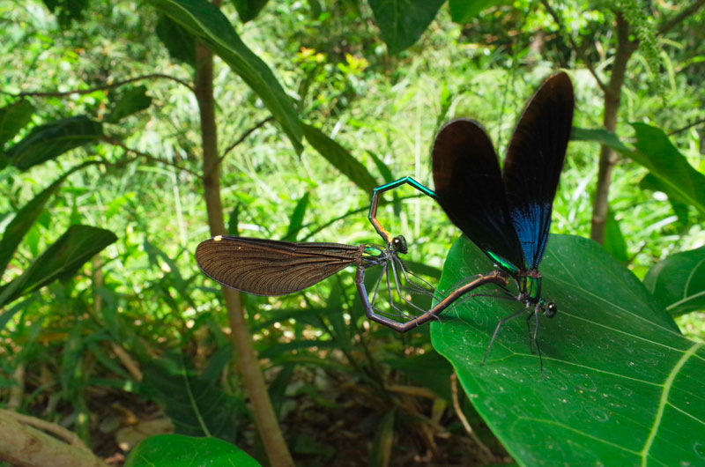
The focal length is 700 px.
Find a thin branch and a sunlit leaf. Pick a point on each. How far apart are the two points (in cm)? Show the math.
Thin branch: at (97, 87), depth ≈ 51.2 cm
Sunlit leaf: at (187, 452), depth ≈ 36.3 cm
Difference in the image plane ≈ 24.2 cm
Depth difference = 51.2 − 36.3 = 14.9 cm
Total distance = √(difference in the image plane² + depth difference²) = √(24.2² + 14.9²) = 28.4 cm
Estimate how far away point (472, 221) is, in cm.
39.0
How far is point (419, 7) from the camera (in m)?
0.540
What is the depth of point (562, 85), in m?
0.347
